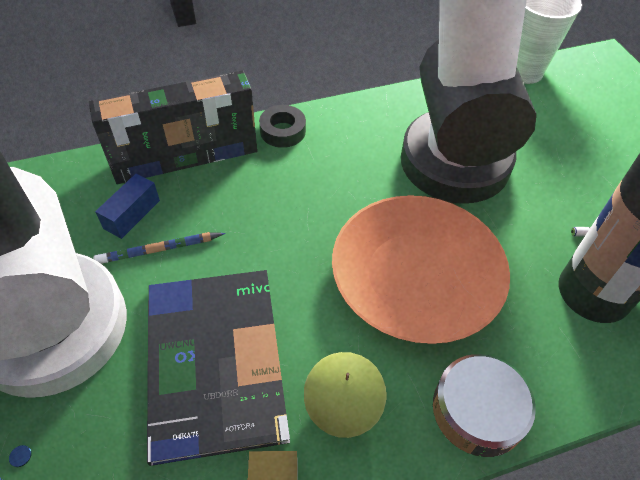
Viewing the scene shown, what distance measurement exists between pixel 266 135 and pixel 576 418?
464 mm

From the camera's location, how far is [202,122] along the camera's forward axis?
2.156 ft

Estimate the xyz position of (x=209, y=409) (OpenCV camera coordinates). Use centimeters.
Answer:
(-9.9, 15.2, 51.7)

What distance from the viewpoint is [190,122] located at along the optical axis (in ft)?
2.137

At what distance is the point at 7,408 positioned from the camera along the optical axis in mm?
525

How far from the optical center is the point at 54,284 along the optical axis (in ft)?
1.439

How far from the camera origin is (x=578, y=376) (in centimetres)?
55.4

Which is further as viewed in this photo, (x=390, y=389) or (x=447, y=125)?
(x=447, y=125)

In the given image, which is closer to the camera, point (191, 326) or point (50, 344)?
point (50, 344)

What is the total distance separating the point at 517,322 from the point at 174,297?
35.0 centimetres

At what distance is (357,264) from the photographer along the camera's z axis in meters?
0.615

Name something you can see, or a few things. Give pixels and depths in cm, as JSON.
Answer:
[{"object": "box", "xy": [176, 126], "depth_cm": 64.9}, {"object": "block", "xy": [128, 206], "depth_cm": 62.8}]

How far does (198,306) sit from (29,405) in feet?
0.572

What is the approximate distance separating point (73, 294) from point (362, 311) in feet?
0.862

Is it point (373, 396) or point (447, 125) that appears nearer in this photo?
point (373, 396)

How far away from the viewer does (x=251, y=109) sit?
666mm

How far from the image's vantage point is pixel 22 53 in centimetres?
230.4

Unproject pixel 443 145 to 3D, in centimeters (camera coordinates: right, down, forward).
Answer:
(13.1, -10.0, 61.3)
